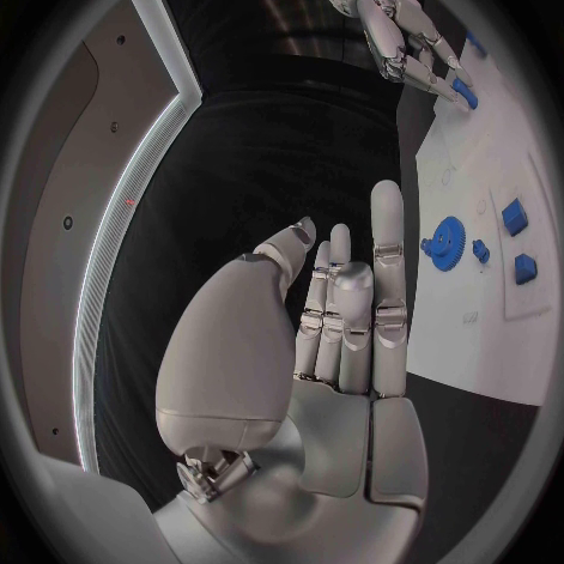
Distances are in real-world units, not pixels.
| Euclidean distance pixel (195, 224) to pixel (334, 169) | 70.8 centimeters |
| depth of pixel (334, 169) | 66.0 centimeters |
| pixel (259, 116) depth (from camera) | 82.9 centimeters |
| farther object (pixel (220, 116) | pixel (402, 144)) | Pixel (220, 116) |
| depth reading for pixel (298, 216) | 64.5 centimeters |
